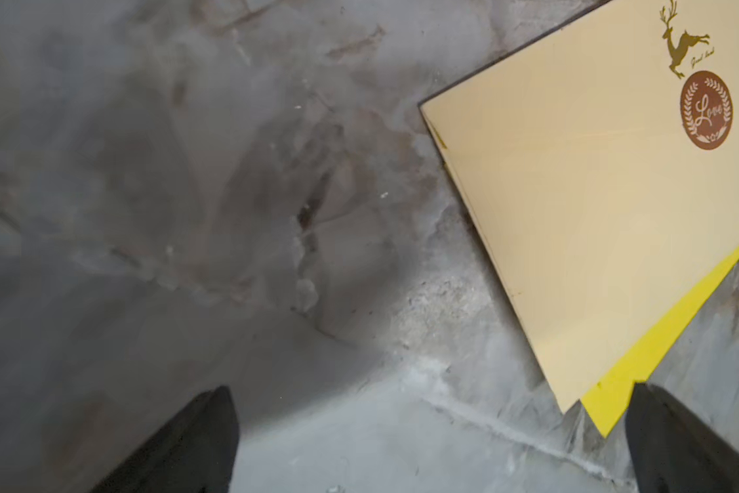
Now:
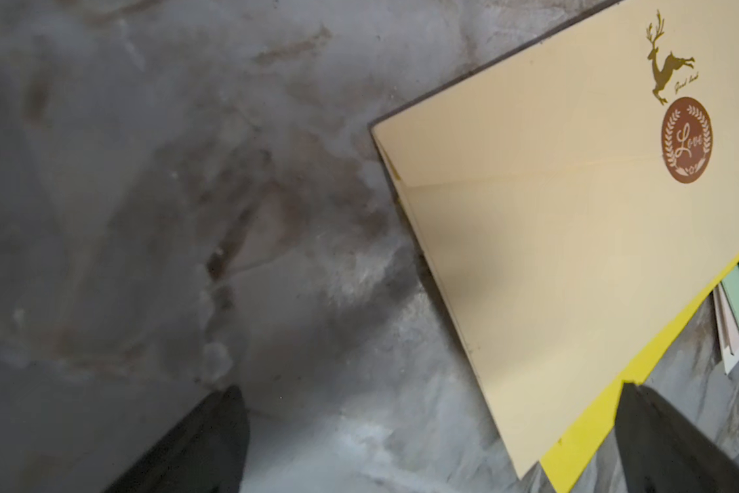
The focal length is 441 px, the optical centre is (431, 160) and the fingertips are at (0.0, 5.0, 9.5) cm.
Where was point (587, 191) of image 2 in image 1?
[612, 159]
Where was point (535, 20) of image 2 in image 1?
[555, 10]
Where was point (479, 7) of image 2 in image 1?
[505, 2]
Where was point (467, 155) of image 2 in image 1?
[501, 128]
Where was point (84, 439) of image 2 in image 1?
[214, 349]
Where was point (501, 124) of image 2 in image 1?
[530, 101]
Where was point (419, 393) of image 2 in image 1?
[470, 334]
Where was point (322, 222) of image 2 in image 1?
[384, 184]
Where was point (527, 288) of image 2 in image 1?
[561, 245]
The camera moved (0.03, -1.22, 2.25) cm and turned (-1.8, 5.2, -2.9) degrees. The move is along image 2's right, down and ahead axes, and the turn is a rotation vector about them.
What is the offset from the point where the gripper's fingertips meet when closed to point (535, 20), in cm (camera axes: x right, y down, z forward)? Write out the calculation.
In image 1: (555, 10)
Lens distortion: small, but non-square pixels can throw off triangulation
Estimated depth ≈ 13.4 cm
Right of the camera ≈ 3.1 cm
Down from the camera ≈ -4.0 cm
From the fingertips = (right, down, depth) − fingertips = (3.1, -4.0, 13.4) − (0.0, 5.0, 9.5) = (3.1, -9.0, 3.9) cm
If I closed now, would that point be between the fingertips? no
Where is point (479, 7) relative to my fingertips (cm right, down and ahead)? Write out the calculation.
In image 1: (505, 2)
Lens distortion: small, but non-square pixels can throw off triangulation
Estimated depth ≈ 12.4 cm
Right of the camera ≈ 1.3 cm
Down from the camera ≈ -4.0 cm
From the fingertips = (right, down, depth) − fingertips = (1.3, -4.0, 12.4) − (0.0, 5.0, 9.5) = (1.3, -9.0, 2.9) cm
If I closed now, would that point be between the fingertips? no
